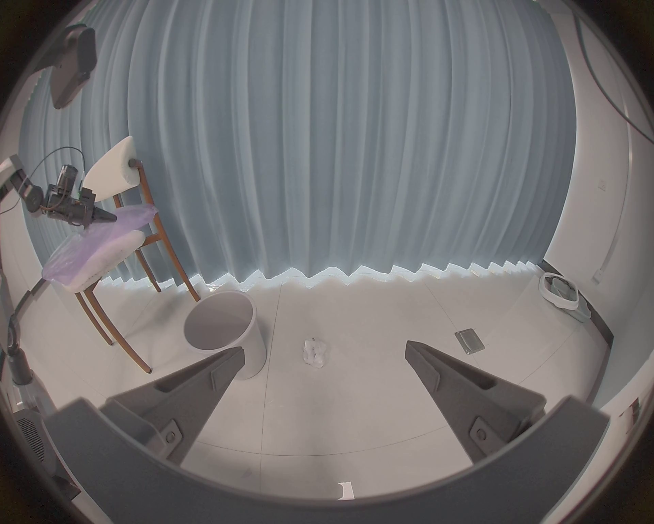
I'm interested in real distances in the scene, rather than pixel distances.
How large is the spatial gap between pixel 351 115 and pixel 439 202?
53.5 cm

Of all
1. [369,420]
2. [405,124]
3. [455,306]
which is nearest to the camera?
[369,420]

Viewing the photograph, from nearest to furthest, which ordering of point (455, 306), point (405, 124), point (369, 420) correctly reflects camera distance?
1. point (369, 420)
2. point (405, 124)
3. point (455, 306)

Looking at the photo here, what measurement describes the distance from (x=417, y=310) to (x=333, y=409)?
52.0 centimetres

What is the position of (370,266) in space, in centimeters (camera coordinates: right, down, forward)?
(24.3, 1.9, 94.0)

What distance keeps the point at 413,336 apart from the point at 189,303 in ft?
3.457

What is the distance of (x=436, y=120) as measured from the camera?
504mm

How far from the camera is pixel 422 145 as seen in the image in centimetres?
56.9

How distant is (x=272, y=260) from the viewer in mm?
849

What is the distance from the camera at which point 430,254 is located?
87.7cm

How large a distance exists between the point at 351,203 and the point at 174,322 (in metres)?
1.001

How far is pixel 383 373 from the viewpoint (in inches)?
19.64

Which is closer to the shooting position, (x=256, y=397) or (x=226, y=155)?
(x=256, y=397)

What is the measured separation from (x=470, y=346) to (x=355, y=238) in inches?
26.40

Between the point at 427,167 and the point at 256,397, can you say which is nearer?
the point at 256,397

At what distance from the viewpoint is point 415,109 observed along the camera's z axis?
1.595 ft

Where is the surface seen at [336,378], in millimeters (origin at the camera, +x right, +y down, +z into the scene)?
(34, 364, 496)

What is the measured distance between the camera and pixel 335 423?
384mm

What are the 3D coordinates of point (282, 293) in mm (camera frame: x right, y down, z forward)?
(-208, 149, 832)

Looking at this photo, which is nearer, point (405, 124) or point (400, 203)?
point (405, 124)

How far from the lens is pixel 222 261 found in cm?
88.3

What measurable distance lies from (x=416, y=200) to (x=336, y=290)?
1.831 feet

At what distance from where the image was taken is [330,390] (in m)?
0.464
